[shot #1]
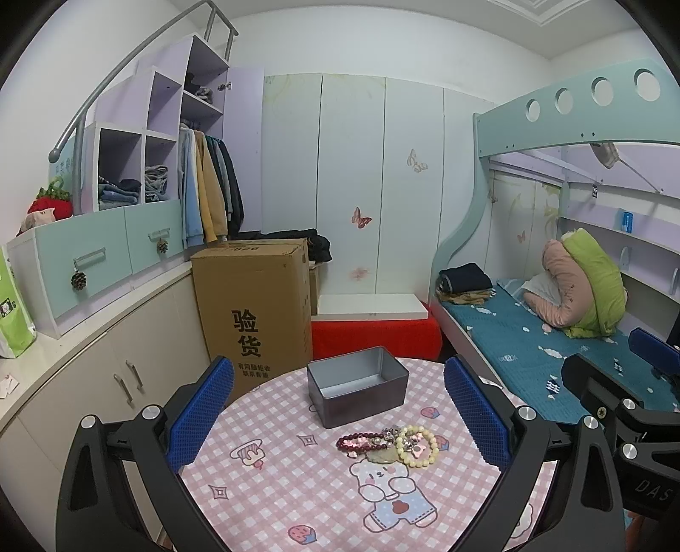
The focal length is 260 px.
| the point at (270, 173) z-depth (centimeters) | 149 |
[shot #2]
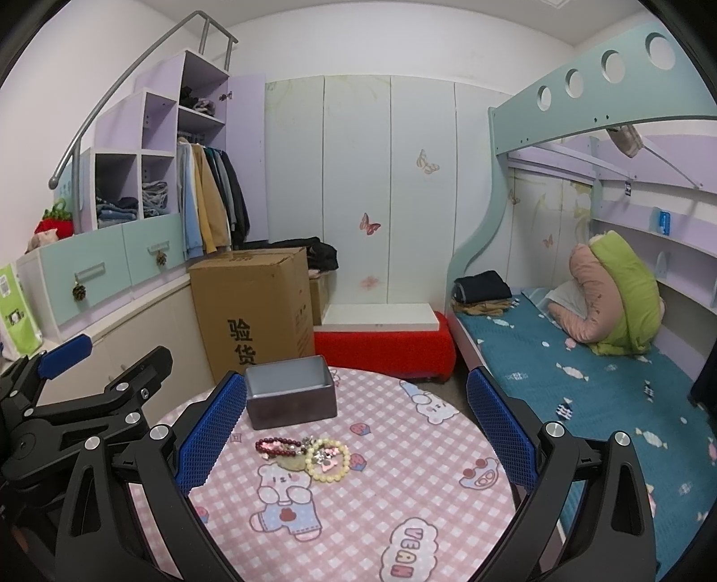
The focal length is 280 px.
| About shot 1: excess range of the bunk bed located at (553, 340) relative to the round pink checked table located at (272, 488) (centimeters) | 77 |
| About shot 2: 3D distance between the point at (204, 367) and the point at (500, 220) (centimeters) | 183 |
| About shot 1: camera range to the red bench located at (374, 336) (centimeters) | 145 |
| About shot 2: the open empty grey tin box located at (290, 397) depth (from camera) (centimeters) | 39 |
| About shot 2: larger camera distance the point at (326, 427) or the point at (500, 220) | point at (500, 220) |
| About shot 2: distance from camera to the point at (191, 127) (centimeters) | 120 |
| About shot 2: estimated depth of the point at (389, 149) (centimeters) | 145 |
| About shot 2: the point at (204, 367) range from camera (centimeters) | 114 |
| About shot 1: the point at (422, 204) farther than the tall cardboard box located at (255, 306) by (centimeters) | 59 |
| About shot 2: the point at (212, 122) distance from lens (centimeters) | 124 |
